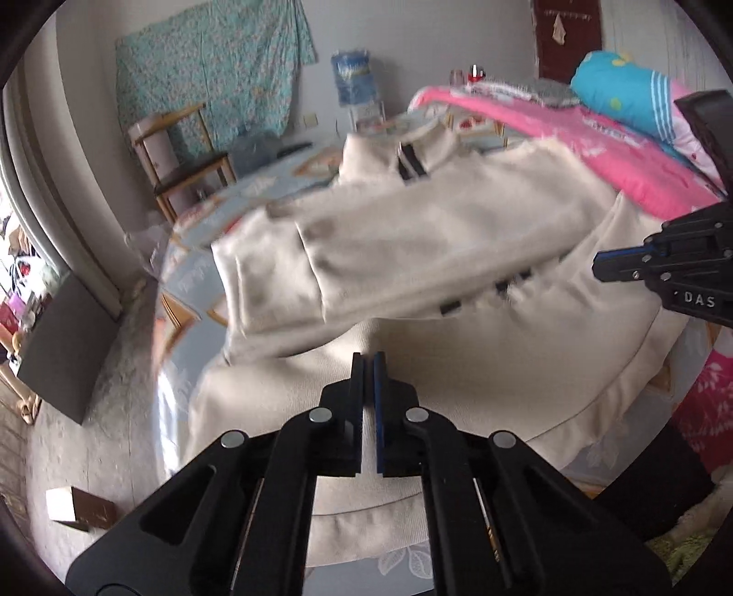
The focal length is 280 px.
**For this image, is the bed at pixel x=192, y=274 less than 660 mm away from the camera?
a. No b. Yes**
b. Yes

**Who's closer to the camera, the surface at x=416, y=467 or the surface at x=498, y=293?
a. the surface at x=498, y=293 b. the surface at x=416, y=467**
b. the surface at x=416, y=467

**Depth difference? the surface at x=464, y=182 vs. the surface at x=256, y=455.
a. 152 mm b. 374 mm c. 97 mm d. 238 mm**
d. 238 mm

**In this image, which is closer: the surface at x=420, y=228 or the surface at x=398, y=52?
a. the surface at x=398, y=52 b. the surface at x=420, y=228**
b. the surface at x=420, y=228

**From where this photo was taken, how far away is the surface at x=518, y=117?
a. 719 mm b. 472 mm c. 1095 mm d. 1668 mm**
b. 472 mm

